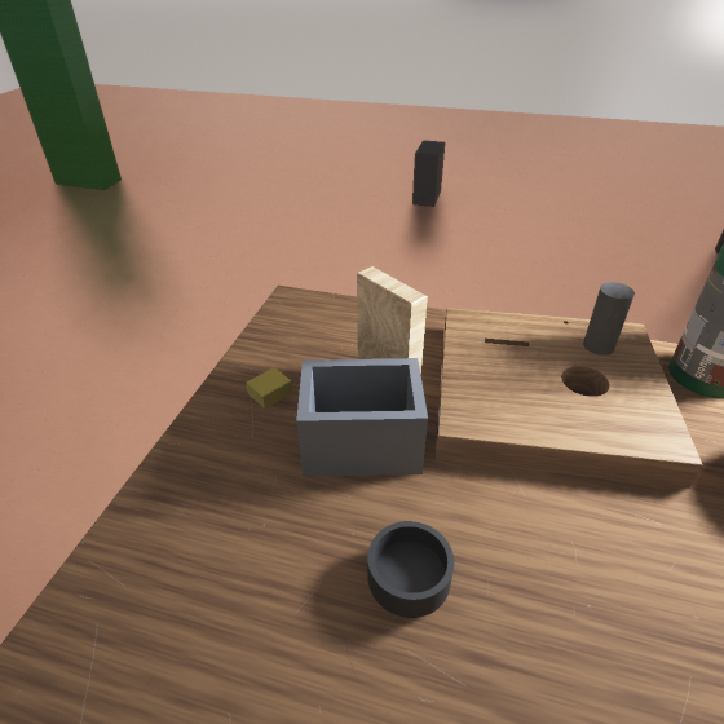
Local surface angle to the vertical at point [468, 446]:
0°
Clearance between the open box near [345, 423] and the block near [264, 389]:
3 cm
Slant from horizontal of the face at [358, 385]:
90°
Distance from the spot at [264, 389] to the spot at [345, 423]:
12 cm
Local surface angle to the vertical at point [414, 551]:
90°
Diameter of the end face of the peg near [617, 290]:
3 cm
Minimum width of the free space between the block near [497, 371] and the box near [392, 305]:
2 cm
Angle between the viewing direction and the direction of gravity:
51°
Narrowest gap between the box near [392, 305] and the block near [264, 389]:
7 cm
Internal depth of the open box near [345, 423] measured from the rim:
5 cm
